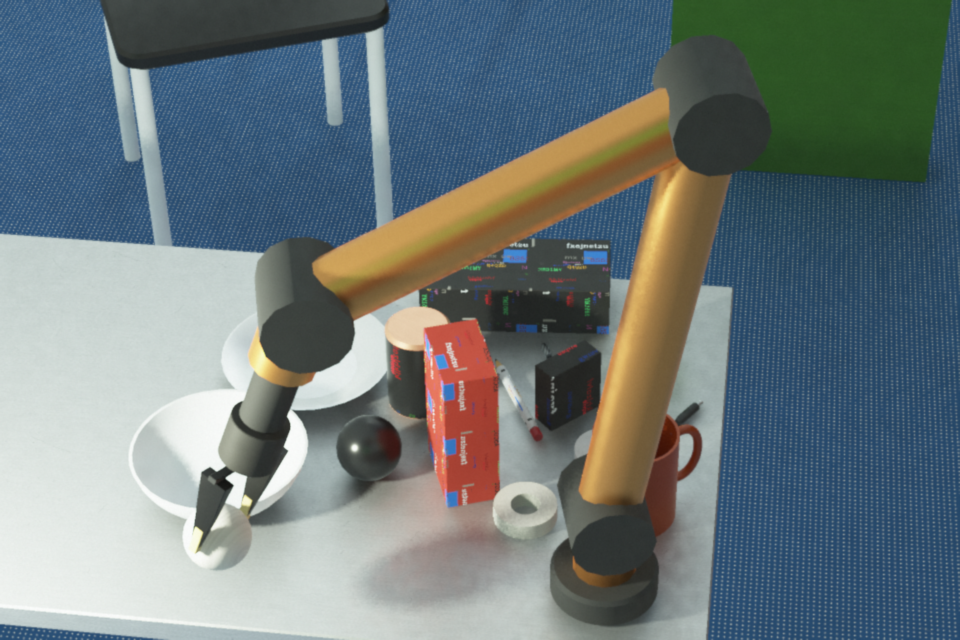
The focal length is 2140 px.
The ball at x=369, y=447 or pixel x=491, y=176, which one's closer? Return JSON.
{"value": "pixel x=491, y=176"}
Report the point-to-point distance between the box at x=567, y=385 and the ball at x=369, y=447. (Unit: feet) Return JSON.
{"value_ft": 0.8}
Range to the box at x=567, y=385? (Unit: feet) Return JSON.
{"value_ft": 7.7}
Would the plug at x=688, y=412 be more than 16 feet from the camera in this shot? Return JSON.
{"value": false}
